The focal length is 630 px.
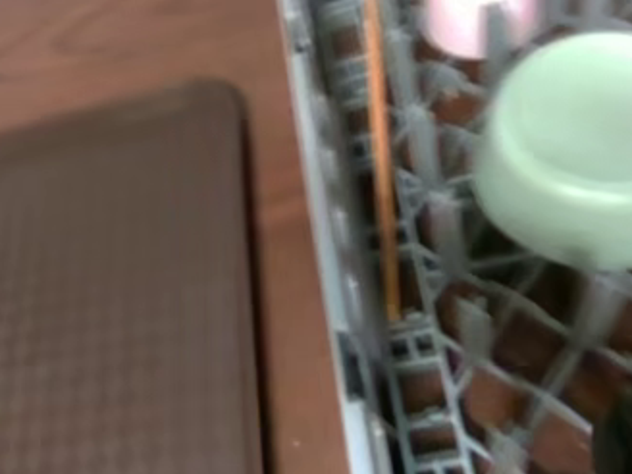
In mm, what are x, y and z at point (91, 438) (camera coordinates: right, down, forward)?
(-136, 122, 375)

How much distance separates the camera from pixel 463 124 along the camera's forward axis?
40.3cm

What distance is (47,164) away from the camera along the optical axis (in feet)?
1.587

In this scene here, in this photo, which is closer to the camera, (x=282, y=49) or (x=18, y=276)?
(x=18, y=276)

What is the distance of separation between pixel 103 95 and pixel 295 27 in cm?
22.7

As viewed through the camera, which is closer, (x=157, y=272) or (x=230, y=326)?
(x=230, y=326)

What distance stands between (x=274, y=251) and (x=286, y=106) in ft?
0.381

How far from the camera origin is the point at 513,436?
32.0 centimetres

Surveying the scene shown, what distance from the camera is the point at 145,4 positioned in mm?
543

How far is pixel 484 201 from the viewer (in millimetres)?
324

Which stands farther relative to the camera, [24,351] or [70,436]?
[24,351]

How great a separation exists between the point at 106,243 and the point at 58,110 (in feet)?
0.494

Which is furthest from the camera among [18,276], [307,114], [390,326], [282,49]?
[282,49]

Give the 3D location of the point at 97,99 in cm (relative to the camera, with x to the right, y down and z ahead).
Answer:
(-18.2, -11.4, 50.6)

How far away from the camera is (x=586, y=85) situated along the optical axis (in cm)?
29.2

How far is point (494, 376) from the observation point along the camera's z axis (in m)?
0.332

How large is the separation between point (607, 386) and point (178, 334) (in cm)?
24.3

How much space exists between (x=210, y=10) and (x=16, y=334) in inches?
11.86

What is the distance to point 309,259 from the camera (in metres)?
0.396

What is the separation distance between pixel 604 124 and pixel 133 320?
0.294 m

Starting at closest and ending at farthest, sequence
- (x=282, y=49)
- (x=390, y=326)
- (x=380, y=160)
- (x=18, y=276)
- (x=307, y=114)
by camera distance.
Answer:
(x=307, y=114)
(x=390, y=326)
(x=380, y=160)
(x=18, y=276)
(x=282, y=49)

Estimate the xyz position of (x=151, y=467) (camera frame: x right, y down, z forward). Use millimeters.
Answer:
(-95, 132, 358)

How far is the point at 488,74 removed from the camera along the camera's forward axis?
37.5 cm
